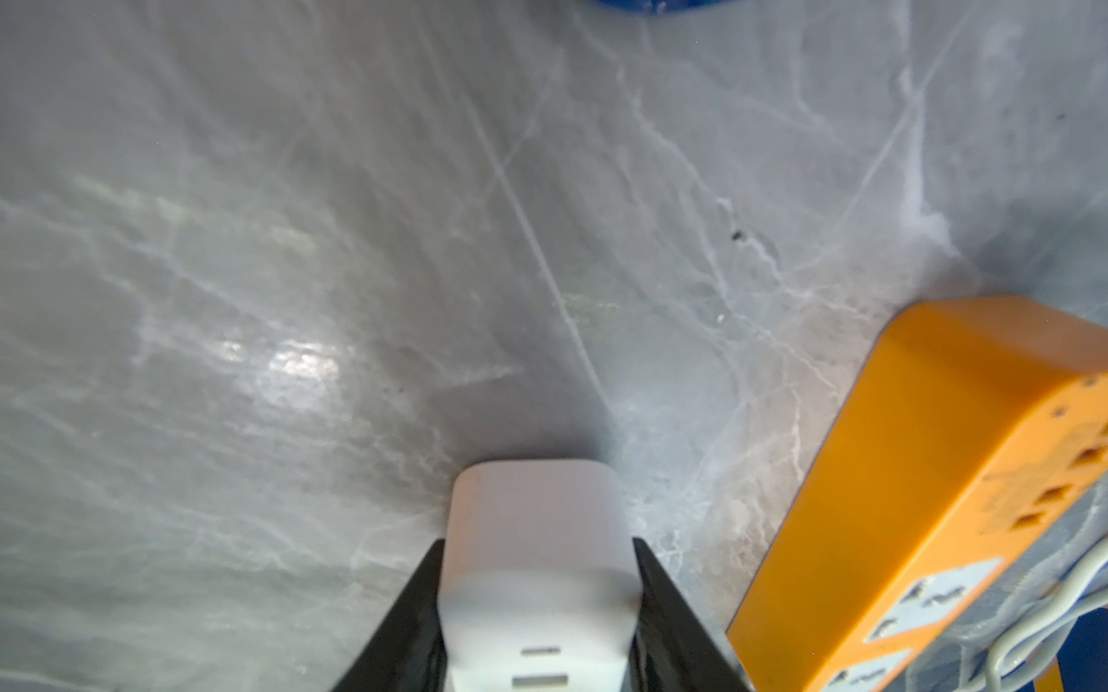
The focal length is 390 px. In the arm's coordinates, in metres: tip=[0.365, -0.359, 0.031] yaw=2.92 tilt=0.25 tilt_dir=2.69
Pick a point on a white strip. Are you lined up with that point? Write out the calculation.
White strip: at (534, 521)
Going straight down, the gripper lands at: (542, 559)
Gap right in the image ≈ -0.003 m
Gap up in the image ≈ 0.023 m
Image right, in the arm's axes = (cos(yaw), sin(yaw)) = (cos(2.92), sin(2.92)) = (-0.976, 0.220)
Image up, in the arm's axes = (-sin(yaw), cos(yaw)) = (-0.220, -0.976)
Move = gap right · image right + gap up · image up = -0.003 · (-0.976, 0.220) + 0.023 · (-0.220, -0.976) = (-0.002, -0.023) m
Target = tip + move = (0.365, -0.359) + (-0.002, -0.023) = (0.363, -0.382) m
Length of the move = √((-0.002)² + (-0.023)²) = 0.023 m
Lined up (within 0.02 m)? 0.023 ≥ 0.02, so no
